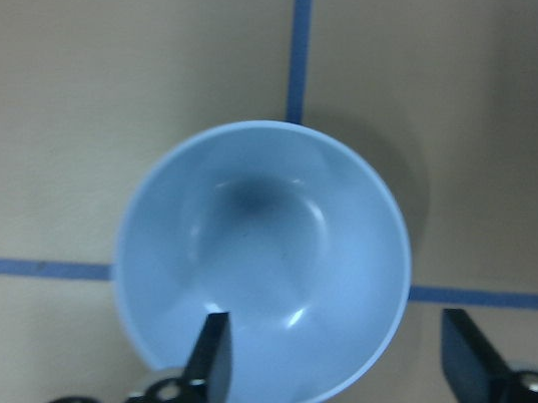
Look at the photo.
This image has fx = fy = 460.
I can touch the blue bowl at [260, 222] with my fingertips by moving 3.4cm left, 1.3cm up and 10.3cm forward.
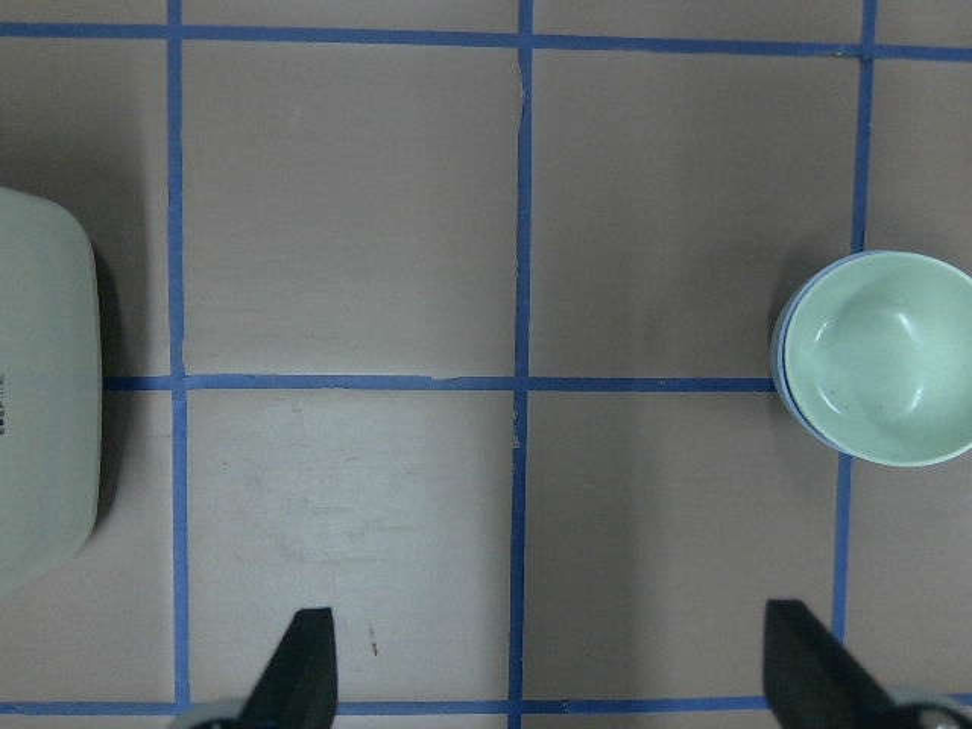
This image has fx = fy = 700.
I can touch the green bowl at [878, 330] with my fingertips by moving 26.0cm right, 4.5cm up and 34.8cm forward.
